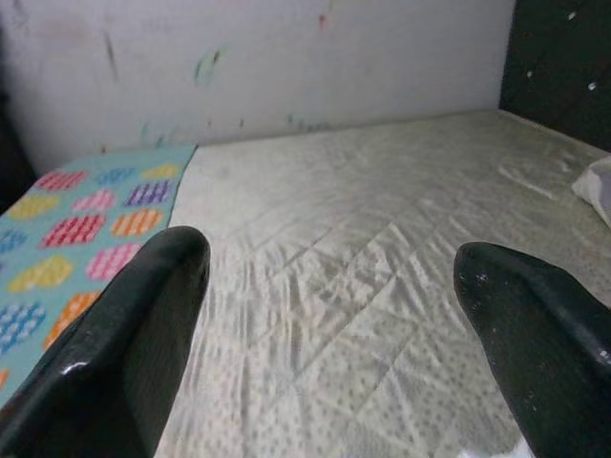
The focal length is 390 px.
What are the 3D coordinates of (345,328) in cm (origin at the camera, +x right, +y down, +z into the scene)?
(6.1, 16.2, 62.9)

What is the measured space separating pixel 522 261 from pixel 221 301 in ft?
2.22

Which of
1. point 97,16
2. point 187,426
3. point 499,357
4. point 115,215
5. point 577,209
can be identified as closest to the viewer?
point 499,357

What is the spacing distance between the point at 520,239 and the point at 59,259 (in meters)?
1.01

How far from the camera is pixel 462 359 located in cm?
55.8

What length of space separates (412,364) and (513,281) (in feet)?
1.73

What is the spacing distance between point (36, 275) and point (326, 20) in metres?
1.18

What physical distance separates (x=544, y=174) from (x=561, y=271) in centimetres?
116.2

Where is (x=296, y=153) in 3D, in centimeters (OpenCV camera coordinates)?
(-3.7, -26.0, 132.7)

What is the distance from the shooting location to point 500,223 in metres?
0.86

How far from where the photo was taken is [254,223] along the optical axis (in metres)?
0.94

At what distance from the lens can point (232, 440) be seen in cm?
48.8

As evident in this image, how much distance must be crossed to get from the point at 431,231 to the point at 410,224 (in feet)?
0.16

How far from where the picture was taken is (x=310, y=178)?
3.736 feet

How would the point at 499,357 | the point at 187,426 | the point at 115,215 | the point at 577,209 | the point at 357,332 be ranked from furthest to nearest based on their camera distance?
the point at 115,215 > the point at 577,209 > the point at 357,332 > the point at 187,426 > the point at 499,357

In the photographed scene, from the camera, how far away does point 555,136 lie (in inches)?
50.16

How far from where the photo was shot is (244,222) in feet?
3.11

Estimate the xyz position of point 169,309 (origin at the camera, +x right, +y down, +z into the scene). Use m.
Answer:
(-0.027, 0.016, 0.075)

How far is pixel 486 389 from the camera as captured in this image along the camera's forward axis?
51.3 centimetres

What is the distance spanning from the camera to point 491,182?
1035 millimetres

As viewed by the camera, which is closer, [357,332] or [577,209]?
[357,332]

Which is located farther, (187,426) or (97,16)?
(97,16)

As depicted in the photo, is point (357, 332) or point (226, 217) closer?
point (357, 332)
